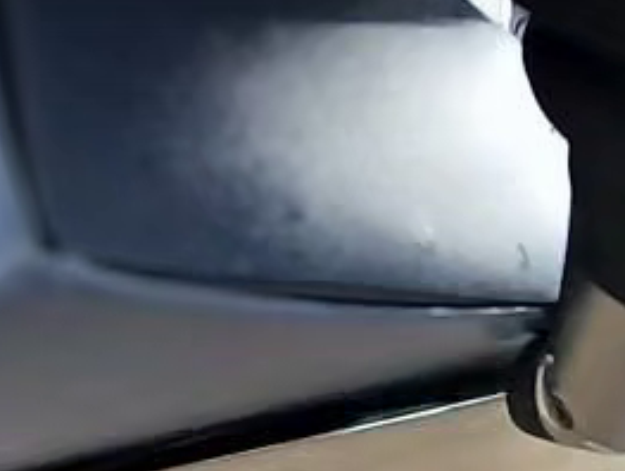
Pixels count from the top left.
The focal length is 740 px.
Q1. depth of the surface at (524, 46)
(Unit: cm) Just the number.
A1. 8

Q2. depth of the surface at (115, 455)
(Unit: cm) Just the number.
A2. 11

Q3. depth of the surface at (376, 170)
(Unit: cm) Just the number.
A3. 9

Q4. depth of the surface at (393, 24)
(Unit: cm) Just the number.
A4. 10

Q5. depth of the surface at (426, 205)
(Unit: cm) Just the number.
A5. 9

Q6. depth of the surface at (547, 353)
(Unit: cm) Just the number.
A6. 10

